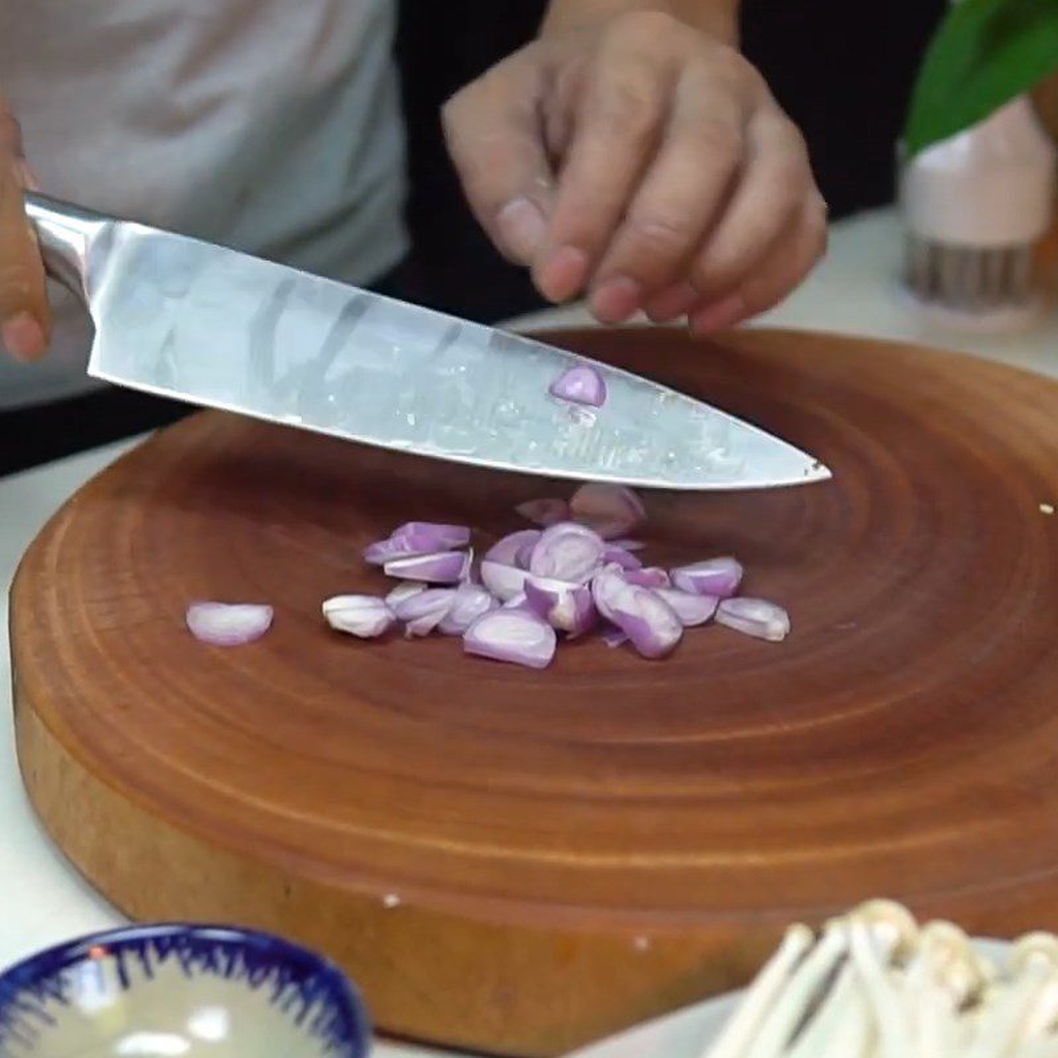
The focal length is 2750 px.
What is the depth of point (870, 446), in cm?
81.6
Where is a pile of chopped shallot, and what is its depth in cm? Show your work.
Pixel: (549, 583)
Endpoints: (331, 599), (783, 611)
Size in pixels = sqrt((783 - 331)**2 + (611 - 599)**2) = 452 px
Real size ~ 12.0 cm
Depth = focal length * real size / size in pixels = 2750 * 12.0 / 452 = 73.0 cm
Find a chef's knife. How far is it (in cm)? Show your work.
Pixel: (377, 366)
Endpoints: (53, 274), (820, 479)
Size in pixels = sqrt((820 - 53)**2 + (479 - 274)**2) = 794 px
Real size ~ 22.0 cm
Depth = focal length * real size / size in pixels = 2750 * 22.0 / 794 = 76.2 cm
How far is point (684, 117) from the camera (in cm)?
80.3
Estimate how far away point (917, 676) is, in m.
0.695
